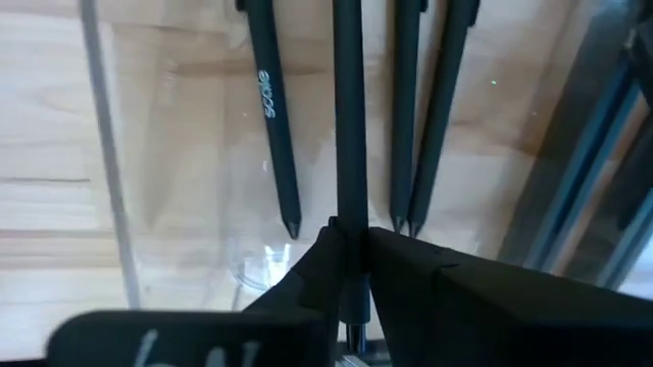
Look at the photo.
camera depth of the slim black pen seen at (349, 113) (millimetres): 104
camera-to-surface at (92, 128) distance (millimetres): 139
depth to the surface at (401, 218) (millimetres): 176
the surface at (138, 224)/the surface at (97, 68) farther from lens: surface at (138, 224)
